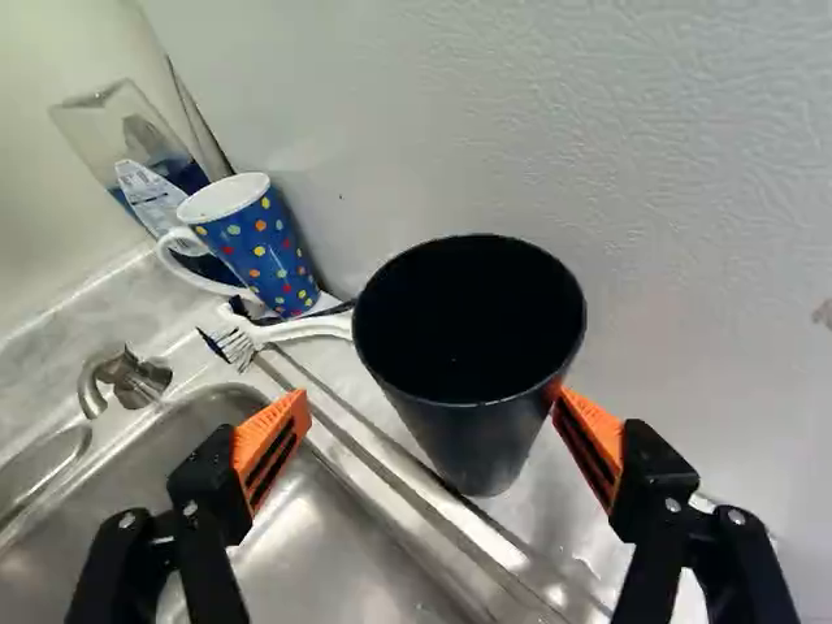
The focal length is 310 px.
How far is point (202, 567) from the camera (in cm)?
8.6
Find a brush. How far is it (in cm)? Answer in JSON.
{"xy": [282, 332], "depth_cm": 33.2}
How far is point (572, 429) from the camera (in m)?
0.157
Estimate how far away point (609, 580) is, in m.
0.185
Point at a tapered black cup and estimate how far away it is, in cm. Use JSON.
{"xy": [469, 358], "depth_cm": 18.8}
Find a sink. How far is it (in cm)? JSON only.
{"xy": [293, 540], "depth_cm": 39.9}
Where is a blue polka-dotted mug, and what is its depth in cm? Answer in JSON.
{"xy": [269, 254], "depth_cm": 31.0}
